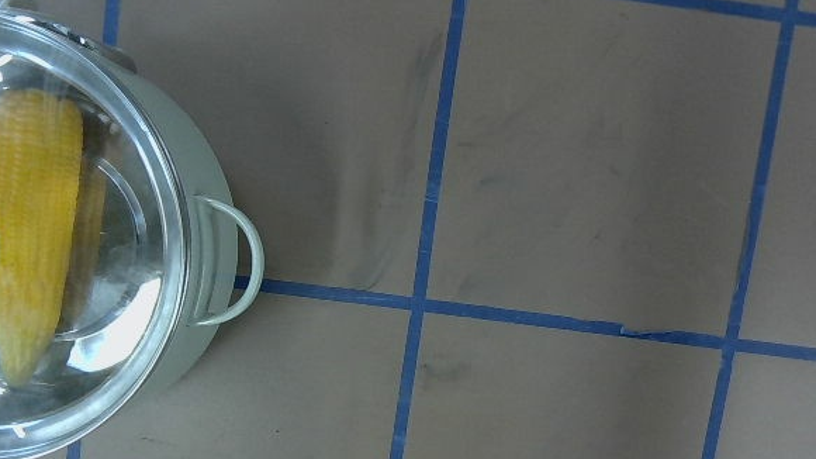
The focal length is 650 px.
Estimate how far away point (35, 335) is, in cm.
37.4
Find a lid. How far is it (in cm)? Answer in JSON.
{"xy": [52, 241], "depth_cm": 37.9}
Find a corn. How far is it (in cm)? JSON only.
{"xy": [37, 126], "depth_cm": 37.2}
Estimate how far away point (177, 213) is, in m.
0.345
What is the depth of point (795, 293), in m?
0.481
